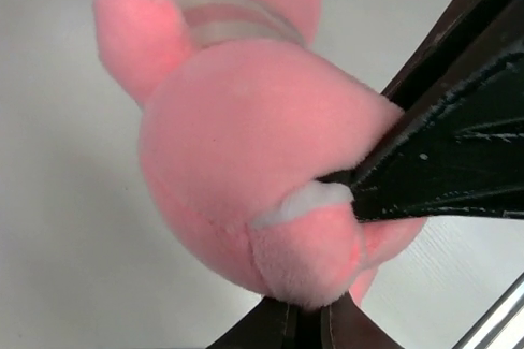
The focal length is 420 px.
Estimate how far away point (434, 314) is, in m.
0.394
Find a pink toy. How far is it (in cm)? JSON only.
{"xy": [252, 117], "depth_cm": 10.5}
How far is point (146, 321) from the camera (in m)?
0.338
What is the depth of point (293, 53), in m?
0.113
